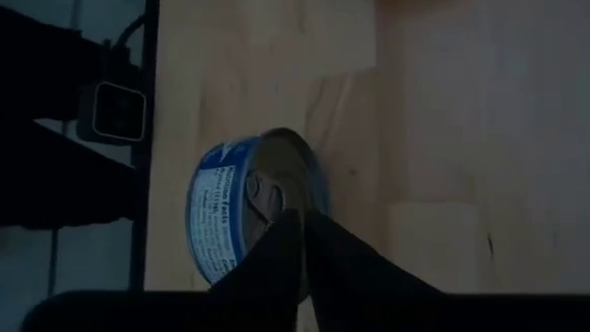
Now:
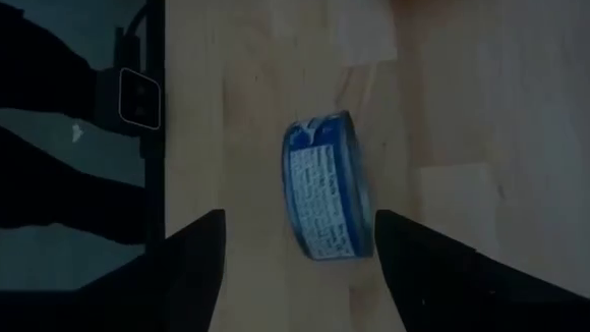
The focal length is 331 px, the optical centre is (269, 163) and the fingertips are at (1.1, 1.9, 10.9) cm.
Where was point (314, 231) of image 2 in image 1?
[209, 263]
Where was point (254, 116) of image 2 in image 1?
[227, 127]
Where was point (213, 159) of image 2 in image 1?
[188, 168]
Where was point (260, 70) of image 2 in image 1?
[237, 80]
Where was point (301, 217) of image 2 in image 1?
[195, 245]
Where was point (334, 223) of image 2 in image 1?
[226, 257]
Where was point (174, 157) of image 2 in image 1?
[157, 160]
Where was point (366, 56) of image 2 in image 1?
[342, 65]
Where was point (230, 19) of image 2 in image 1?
[214, 27]
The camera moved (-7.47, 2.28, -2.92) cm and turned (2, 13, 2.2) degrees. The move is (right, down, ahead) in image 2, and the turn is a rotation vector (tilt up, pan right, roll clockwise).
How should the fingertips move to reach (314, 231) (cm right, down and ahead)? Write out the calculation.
In image 1: (209, 263)
Lens distortion: small
With the camera's turn undone = (209, 263) rotated by (-2, -13, -2.2) degrees = (130, 287)
Disparity in x = 130 - 314 = -184 px
Pixels from centre = 130 - 269 = -139 px
Depth = (focal length * move right - pixels from centre * move ahead) / disparity = (331 * (-7.47) - (-139) * (-2.92)) / (-184) = (-2472.57 - 405.88) / (-184) = -2878.45 / (-184) = 15.6 cm
Right of the camera = (x - centre x) * depth / focal length = (314 - 269) * 15.6 / 331 = 2.1 cm
Down from the camera = (y - centre y) * depth / focal length = (231 - 163) * 15.6 / 331 = 3.2 cm
Offset = (right, down, depth) - fingertips = (2.1, 3.2, 15.6) - (1.1, 1.9, 10.9) = (1.0, 1.3, 4.7) cm
Is that point where the fingertips would close? no
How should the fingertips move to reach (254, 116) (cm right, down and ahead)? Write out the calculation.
In image 1: (227, 127)
Lens distortion: small
With the camera's turn undone = (227, 127) rotated by (-2, -13, -2.2) degrees = (146, 140)
Disparity in x = 146 - 254 = -108 px
Pixels from centre = 146 - 269 = -123 px
Depth = (focal length * move right - pixels from centre * move ahead) / disparity = (331 * (-7.47) - (-123) * (-2.92)) / (-108) = (-2472.57 - 359.16) / (-108) = -2831.73 / (-108) = 26.2 cm
Right of the camera = (x - centre x) * depth / focal length = (254 - 269) * 26.2 / 331 = -1.2 cm
Down from the camera = (y - centre y) * depth / focal length = (116 - 163) * 26.2 / 331 = -3.7 cm
Offset = (right, down, depth) - fingertips = (-1.2, -3.7, 26.2) - (1.1, 1.9, 10.9) = (-2.3, -5.6, 15.3) cm
Is that point where the fingertips would close? no
